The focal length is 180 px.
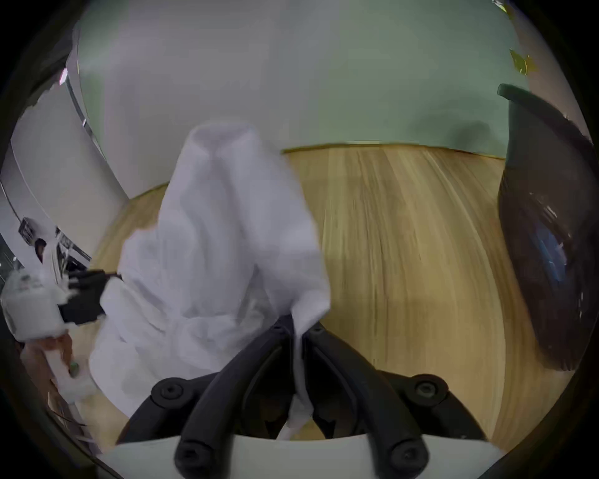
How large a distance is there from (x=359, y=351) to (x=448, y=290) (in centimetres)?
9.0

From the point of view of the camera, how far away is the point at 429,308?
107 mm

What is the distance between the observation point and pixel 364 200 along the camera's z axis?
185mm

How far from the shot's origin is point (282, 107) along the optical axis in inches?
9.04

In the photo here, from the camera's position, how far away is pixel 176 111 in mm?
229

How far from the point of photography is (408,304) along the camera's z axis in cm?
11.4

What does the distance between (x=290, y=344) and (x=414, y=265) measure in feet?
0.389

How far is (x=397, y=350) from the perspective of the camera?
0.317 feet

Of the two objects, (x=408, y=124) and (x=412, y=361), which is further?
(x=408, y=124)

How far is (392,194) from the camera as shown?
0.183 m

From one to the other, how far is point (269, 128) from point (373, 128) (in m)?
0.174

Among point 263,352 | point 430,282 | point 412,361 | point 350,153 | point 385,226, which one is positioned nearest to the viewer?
point 263,352

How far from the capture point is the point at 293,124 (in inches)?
9.92

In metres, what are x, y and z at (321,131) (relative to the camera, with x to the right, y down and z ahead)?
(0.036, -0.177, 0.255)

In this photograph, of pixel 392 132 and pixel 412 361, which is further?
pixel 392 132

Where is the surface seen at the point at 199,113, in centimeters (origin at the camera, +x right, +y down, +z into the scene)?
(-18.5, -23.3, 23.8)

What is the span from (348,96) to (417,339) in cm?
30.6

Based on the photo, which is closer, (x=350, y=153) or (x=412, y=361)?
(x=412, y=361)

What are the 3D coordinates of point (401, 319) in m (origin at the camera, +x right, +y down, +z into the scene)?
(0.076, 0.059, 0.109)

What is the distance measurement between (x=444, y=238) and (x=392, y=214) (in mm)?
61

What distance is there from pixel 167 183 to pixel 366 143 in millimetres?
463

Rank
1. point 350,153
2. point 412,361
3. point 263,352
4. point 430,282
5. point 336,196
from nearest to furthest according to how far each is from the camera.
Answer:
point 263,352 → point 412,361 → point 430,282 → point 336,196 → point 350,153

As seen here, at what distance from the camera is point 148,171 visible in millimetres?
341
